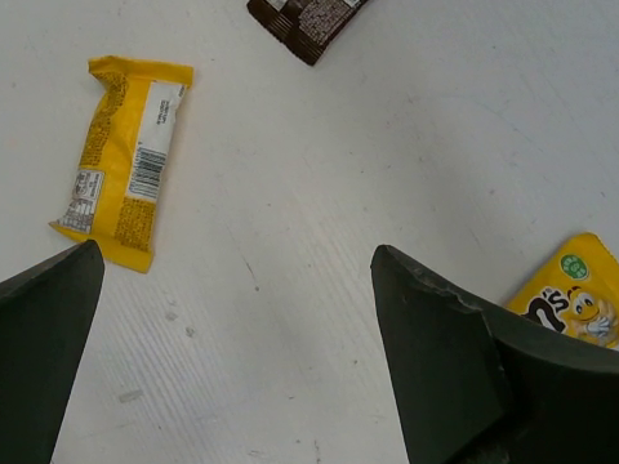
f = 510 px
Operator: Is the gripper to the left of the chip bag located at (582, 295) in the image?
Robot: yes
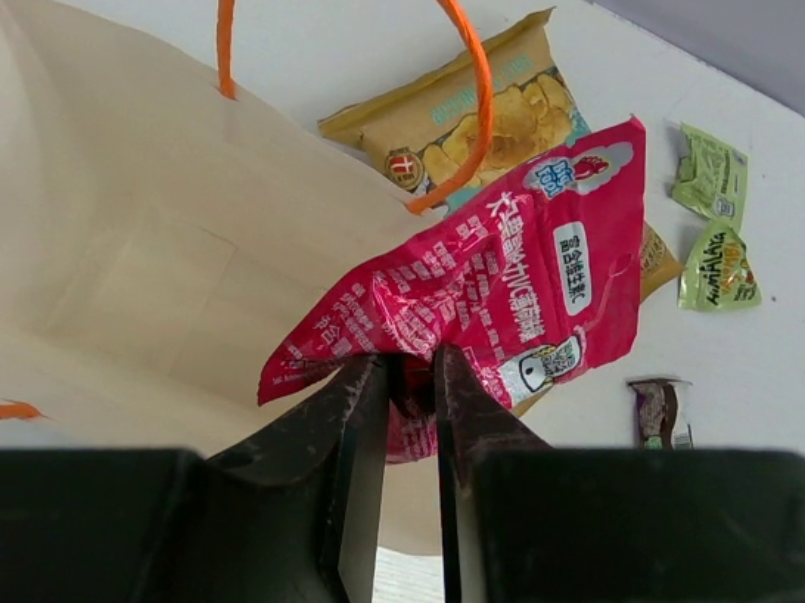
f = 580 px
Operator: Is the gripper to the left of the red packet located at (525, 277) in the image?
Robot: yes
